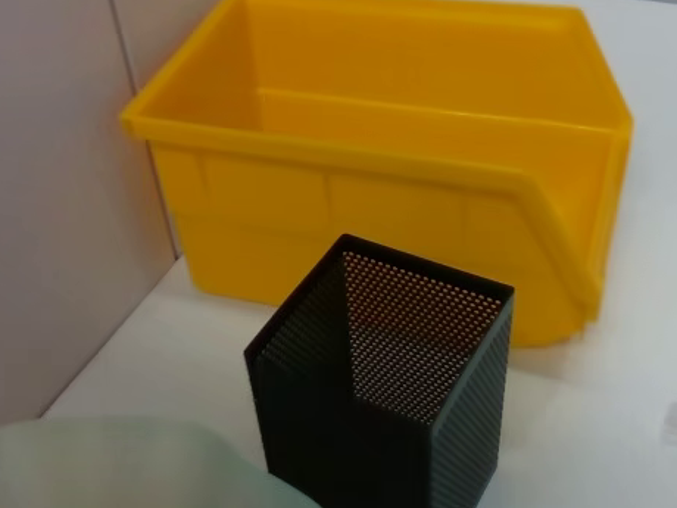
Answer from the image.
Now find how far the bin located at (380, 205) is from the spot at (265, 382). [cm]

11.9

I want to know how far the spot at (573, 311) is from the camera. [cm]

40.4

Assess if the bin located at (380, 205) is at a larger distance from the camera than the spot at (292, 454). (Y/N)

Y

Camera distance of the spot at (265, 382) in cm?

30.5

I'm trying to figure out if the spot at (389, 47) or the spot at (143, 482) is closer to the camera. Which?

spot at (143, 482)

How far back from the lens is the spot at (487, 488) in cm?

38.7

